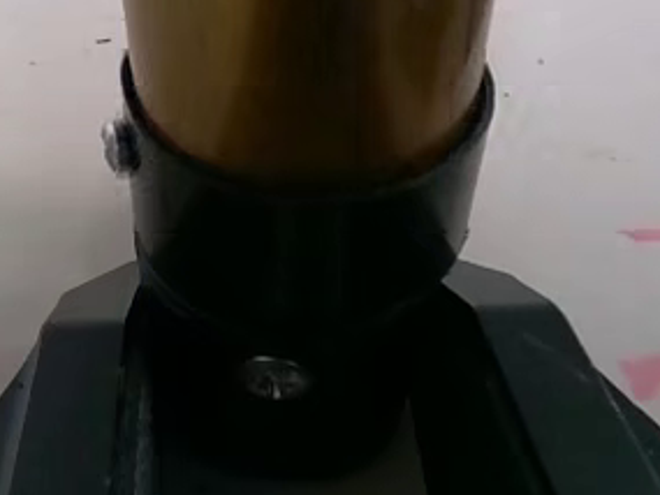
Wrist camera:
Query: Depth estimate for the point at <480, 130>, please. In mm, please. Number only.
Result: 71
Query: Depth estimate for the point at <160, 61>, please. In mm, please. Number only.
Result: 62
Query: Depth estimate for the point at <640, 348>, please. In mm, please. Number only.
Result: 114
